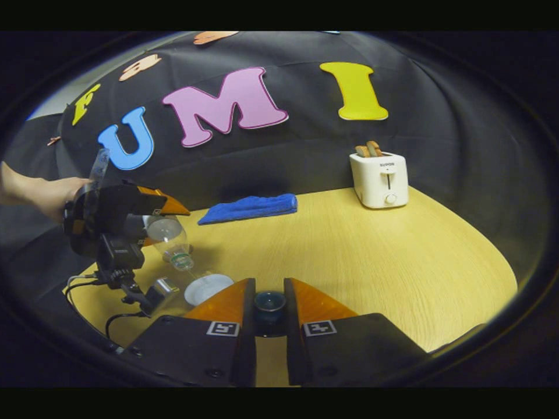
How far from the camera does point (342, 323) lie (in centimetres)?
6.9

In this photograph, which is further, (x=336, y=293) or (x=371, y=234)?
(x=371, y=234)

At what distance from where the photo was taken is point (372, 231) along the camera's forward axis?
1.332 feet

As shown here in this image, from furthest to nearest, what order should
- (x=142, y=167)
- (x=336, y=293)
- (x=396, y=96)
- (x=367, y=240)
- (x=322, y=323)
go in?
(x=142, y=167) > (x=396, y=96) > (x=367, y=240) > (x=336, y=293) > (x=322, y=323)

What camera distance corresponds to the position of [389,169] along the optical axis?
41.7 centimetres

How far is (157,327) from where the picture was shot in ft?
0.177

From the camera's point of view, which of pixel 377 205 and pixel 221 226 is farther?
pixel 221 226

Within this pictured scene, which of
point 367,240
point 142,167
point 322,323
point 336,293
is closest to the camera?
point 322,323

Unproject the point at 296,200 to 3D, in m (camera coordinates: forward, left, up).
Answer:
(0.669, -0.060, 0.037)

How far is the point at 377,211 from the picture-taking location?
0.496 m

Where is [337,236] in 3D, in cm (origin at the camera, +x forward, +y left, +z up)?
(42.6, -13.9, -7.2)

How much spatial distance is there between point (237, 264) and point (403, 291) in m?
0.344

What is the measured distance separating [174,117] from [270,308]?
72.4 cm

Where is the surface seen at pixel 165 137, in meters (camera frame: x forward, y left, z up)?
(0.568, 0.431, 0.320)

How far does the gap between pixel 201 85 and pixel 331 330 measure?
2.397ft

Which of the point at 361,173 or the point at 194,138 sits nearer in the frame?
the point at 361,173

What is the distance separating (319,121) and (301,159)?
0.550 ft

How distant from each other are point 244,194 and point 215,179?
0.138 m

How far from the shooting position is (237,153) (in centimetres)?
62.9

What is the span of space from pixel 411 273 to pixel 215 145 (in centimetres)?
69.7

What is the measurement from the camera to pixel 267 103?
0.516m

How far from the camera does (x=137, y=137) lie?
548mm

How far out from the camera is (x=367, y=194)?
1.603 feet
